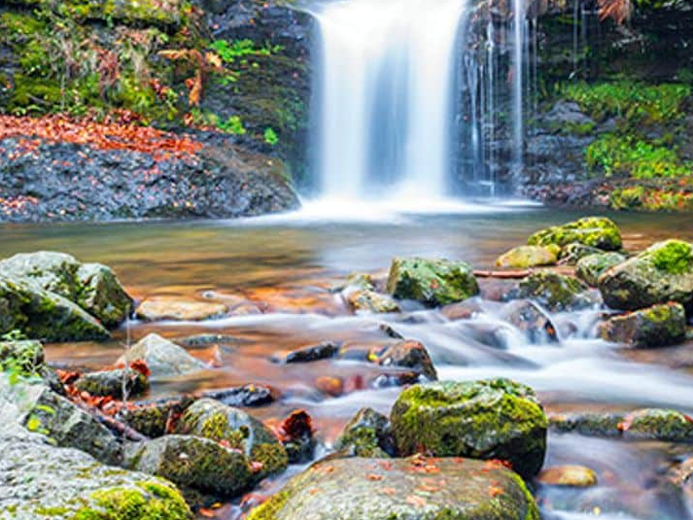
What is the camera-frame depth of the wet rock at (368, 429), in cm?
384.1
